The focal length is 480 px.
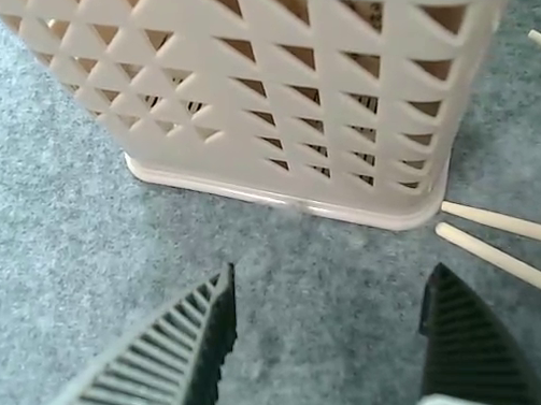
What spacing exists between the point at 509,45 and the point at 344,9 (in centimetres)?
15.5

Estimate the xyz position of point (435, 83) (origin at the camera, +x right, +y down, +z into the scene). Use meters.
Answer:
(0.039, -0.028, 0.114)

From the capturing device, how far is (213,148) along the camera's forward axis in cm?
17.9

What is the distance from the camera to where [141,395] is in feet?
0.274

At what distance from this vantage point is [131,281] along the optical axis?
8.12 inches

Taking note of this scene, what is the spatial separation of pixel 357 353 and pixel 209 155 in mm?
92

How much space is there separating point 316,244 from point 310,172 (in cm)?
3.5

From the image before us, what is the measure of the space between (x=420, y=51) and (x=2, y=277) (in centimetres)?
20.0

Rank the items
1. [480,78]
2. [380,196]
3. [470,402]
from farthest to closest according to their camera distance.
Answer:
[480,78]
[380,196]
[470,402]

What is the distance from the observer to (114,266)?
211 mm

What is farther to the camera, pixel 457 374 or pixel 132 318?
pixel 132 318

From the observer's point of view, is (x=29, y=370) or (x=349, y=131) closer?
(x=349, y=131)

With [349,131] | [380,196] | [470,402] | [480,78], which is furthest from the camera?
[480,78]

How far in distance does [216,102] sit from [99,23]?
39 mm

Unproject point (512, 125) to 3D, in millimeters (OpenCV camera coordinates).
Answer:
(103, -33, 203)

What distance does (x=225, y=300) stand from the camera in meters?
0.113

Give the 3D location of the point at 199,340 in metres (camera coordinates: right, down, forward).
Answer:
(-0.014, 0.027, 0.098)

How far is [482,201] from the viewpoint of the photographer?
0.631ft

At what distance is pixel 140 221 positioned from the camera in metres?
0.217

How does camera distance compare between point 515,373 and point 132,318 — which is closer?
point 515,373

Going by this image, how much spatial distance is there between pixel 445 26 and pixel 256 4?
0.041 m

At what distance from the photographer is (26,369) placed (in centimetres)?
20.0

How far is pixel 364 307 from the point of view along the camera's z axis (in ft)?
0.604
